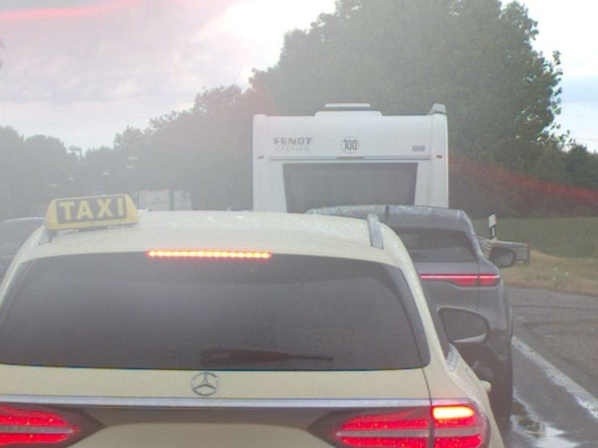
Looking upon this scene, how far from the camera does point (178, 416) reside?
24.9ft

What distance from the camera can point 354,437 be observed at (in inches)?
300

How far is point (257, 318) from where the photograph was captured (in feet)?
25.1

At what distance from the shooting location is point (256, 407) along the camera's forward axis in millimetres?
7604

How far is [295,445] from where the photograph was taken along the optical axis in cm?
759

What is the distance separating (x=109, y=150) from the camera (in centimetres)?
792

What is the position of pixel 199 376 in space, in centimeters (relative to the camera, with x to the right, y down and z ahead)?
(-28, 42, 758)

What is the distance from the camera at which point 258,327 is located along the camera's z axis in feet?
25.1

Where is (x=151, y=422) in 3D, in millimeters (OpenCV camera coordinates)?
(-404, 544, 7589)

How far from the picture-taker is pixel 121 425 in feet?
25.0

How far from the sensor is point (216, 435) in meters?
7.62
